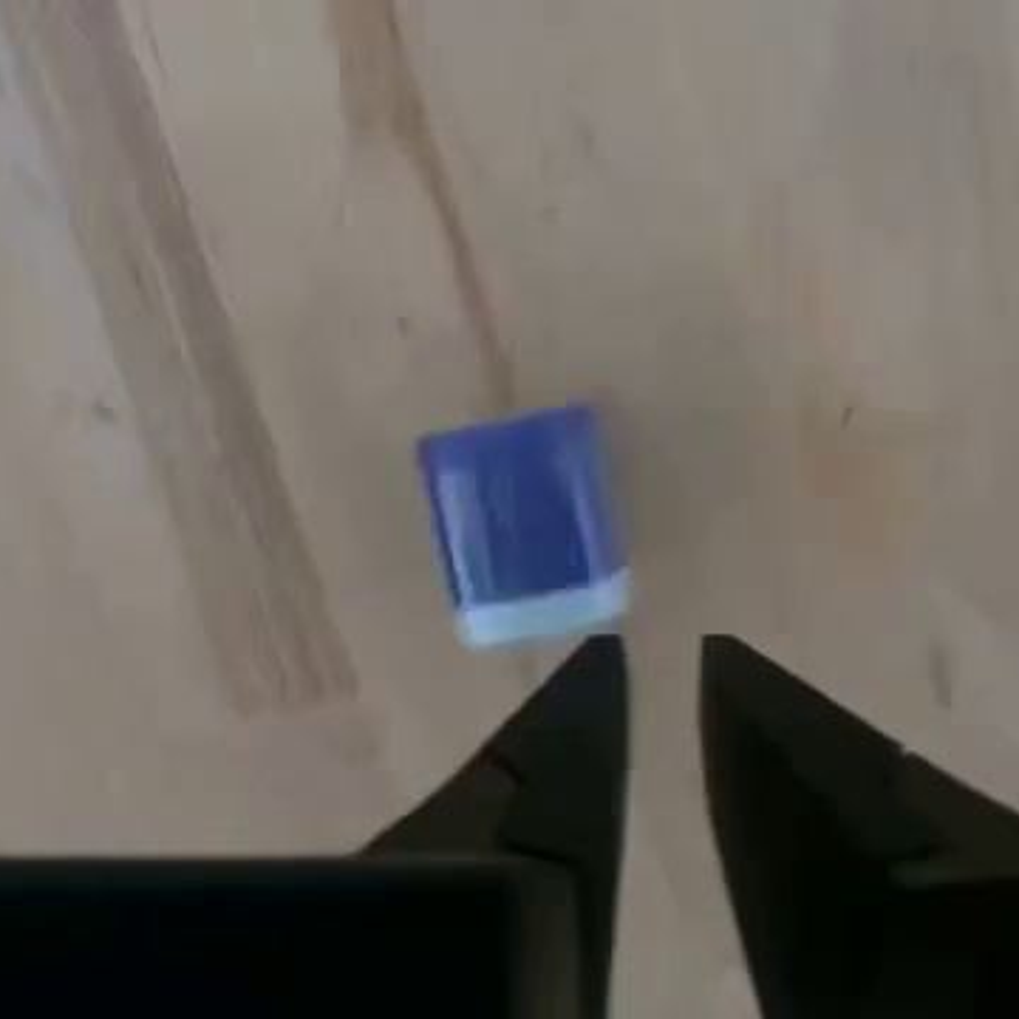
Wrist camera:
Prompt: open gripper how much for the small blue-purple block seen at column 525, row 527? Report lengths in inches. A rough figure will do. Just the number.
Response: 1

